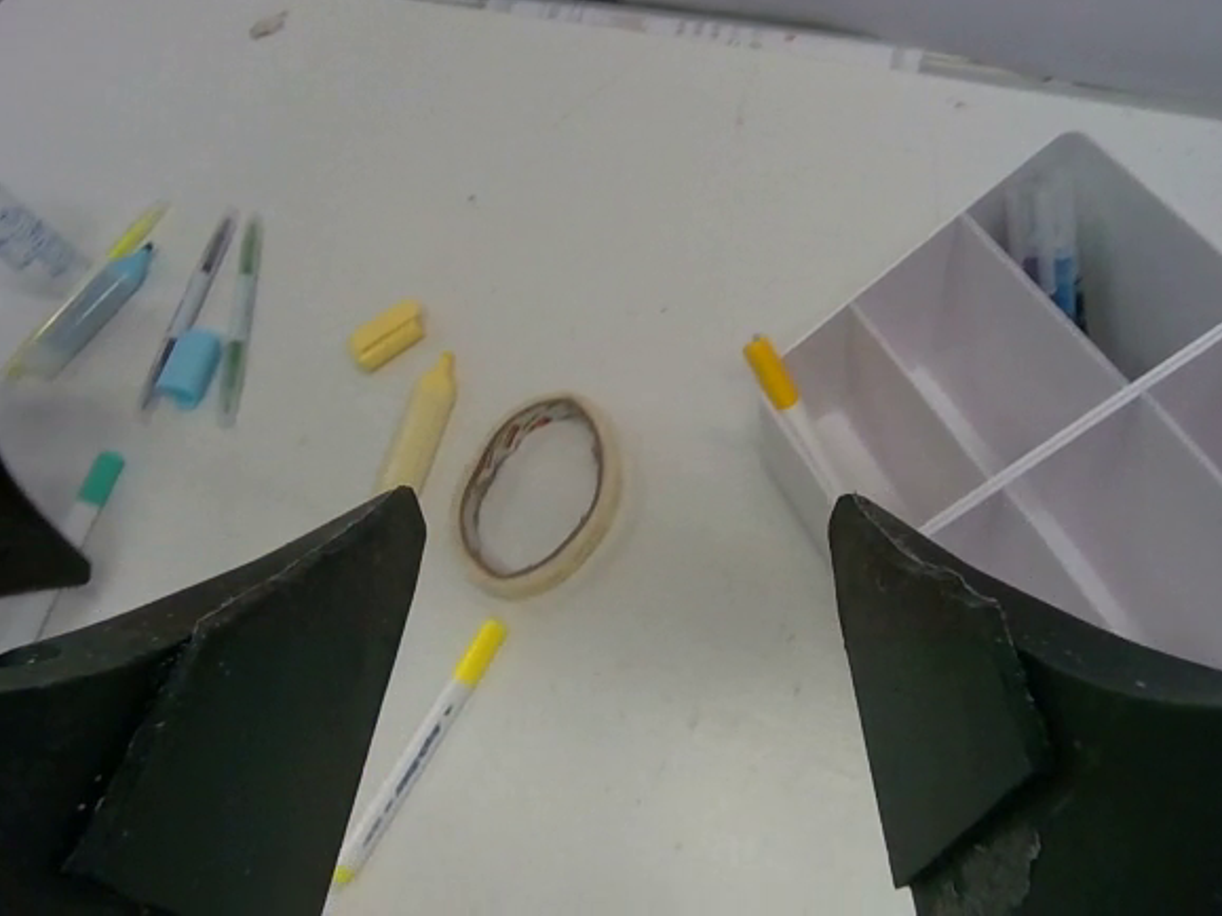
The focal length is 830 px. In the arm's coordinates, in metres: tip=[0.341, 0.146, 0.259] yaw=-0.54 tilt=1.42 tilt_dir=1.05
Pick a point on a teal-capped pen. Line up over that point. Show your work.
Teal-capped pen: at (247, 271)
Where the gripper would land: (717, 738)
Error right in the image ≈ -0.281 m
Error up in the image ≈ 0.272 m
Image right, in the arm's axes = (cos(yaw), sin(yaw)) = (cos(-0.54), sin(-0.54)) = (0.858, -0.514)
Image up, in the arm's axes = (-sin(yaw), cos(yaw)) = (0.514, 0.858)
Move = error right * image right + error up * image up = -0.281 * (0.858, -0.514) + 0.272 * (0.514, 0.858) = (-0.101, 0.378) m
Goal = tip + move = (0.341, 0.146) + (-0.101, 0.378) = (0.240, 0.524) m
Distance to move = sqrt((-0.101)^2 + 0.378^2) = 0.391 m
Lined up before the move (within 0.02 m)? 0.391 >= 0.02, so no
